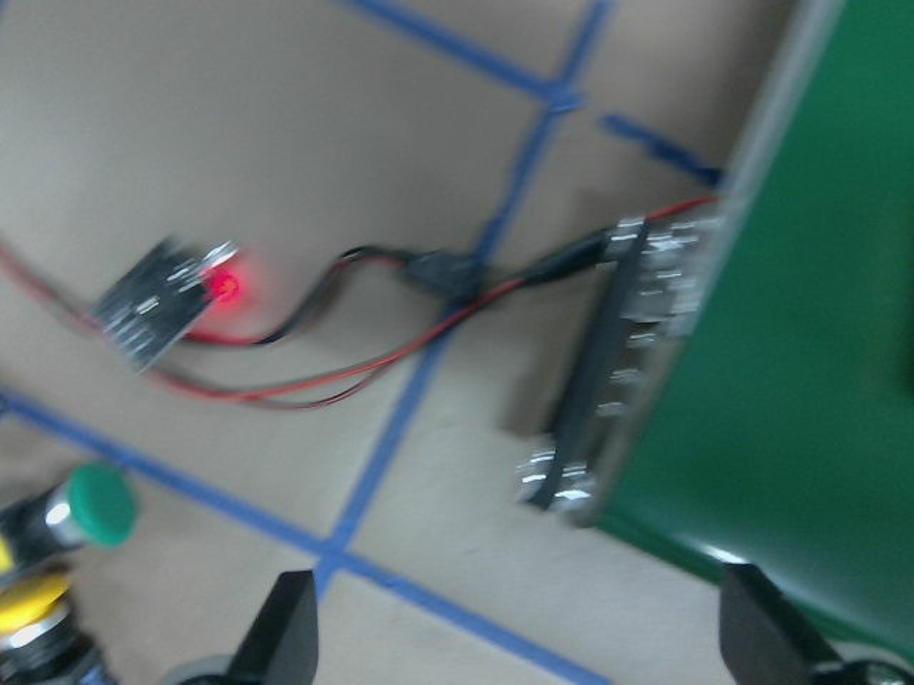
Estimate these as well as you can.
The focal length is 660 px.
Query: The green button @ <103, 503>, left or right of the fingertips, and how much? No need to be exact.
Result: 17 cm left.
